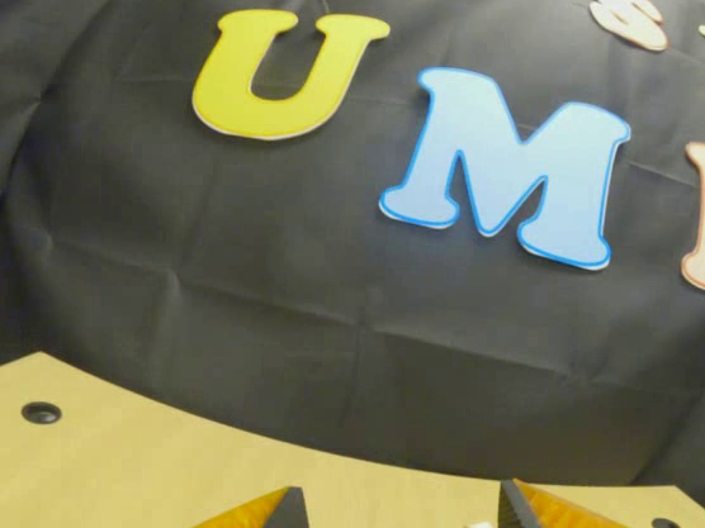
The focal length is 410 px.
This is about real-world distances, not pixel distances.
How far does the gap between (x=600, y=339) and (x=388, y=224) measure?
433 millimetres

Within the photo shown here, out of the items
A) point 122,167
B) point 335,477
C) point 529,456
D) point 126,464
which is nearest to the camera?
point 126,464

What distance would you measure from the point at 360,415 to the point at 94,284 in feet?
1.882

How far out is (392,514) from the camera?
1.314 feet

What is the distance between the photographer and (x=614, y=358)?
23.21 inches

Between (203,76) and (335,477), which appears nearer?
(335,477)

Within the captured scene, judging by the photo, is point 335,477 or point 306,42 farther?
point 306,42

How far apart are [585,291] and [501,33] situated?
612 millimetres

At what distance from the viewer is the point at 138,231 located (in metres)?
0.681

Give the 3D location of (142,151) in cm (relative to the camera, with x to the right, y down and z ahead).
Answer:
(-41.7, -26.0, 70.1)

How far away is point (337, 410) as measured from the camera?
2.082 ft

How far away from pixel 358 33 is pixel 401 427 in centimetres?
85.7

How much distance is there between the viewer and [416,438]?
2.042ft

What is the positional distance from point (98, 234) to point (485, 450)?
0.851 meters

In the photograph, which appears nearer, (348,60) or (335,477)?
(335,477)

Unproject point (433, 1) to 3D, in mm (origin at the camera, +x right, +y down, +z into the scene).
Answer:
(146, -668, 711)

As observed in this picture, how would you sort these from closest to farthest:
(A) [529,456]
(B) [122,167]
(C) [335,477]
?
1. (C) [335,477]
2. (A) [529,456]
3. (B) [122,167]

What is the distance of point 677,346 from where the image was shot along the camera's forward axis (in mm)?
574

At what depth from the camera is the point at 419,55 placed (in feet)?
2.297

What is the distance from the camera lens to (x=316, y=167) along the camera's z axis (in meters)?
0.682

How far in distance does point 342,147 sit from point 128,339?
0.547 metres

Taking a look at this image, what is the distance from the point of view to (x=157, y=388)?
64.6cm

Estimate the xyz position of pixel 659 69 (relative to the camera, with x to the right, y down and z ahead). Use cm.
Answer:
(64.4, -52.8, 60.8)
